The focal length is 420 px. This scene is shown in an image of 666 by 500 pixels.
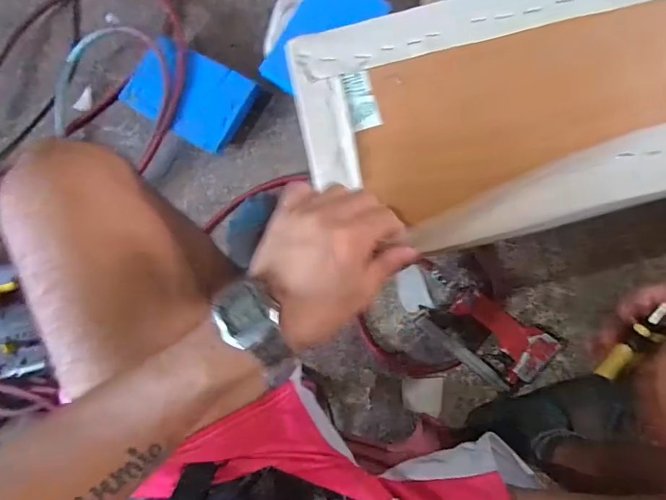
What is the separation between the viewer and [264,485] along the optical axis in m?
0.323

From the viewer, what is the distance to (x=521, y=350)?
656 millimetres

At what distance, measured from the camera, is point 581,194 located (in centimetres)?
32.0

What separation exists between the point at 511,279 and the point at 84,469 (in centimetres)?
64.4

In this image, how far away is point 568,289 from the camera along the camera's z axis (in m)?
0.702

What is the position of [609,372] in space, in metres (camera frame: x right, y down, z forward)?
(0.201, 0.089, 0.308)

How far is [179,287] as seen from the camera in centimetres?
36.4

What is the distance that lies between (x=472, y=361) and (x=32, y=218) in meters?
0.616

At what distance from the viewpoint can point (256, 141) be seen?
2.538ft

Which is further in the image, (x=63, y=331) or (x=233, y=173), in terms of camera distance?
(x=233, y=173)

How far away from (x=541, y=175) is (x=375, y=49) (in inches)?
6.39

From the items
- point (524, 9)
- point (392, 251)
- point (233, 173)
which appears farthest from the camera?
point (233, 173)

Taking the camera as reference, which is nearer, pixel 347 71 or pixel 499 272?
pixel 347 71

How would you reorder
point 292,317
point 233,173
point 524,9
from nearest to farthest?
point 292,317
point 524,9
point 233,173

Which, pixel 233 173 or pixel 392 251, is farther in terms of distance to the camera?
pixel 233 173

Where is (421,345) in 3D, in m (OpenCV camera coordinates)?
(0.146, 0.158, 0.700)

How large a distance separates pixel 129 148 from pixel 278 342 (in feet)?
2.363

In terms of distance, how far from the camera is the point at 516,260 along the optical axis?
27.88 inches

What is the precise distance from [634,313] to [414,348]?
1.407ft

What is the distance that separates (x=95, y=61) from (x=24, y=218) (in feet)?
2.121

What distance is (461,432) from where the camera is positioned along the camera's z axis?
683 millimetres

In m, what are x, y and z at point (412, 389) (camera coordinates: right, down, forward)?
(0.132, 0.231, 0.703)

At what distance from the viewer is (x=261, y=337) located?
238mm
